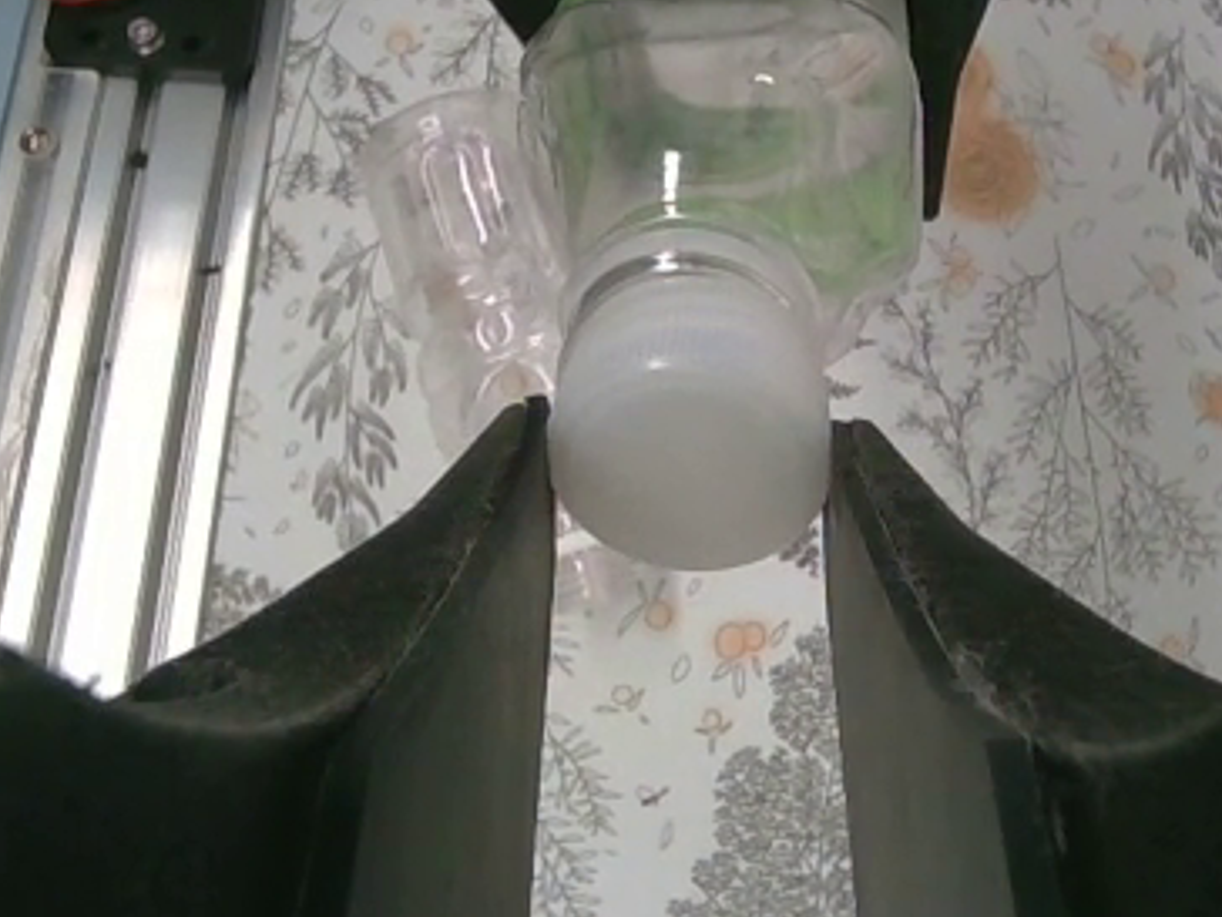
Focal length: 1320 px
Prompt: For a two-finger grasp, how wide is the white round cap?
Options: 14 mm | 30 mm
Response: 30 mm

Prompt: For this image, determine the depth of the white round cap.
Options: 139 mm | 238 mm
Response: 139 mm

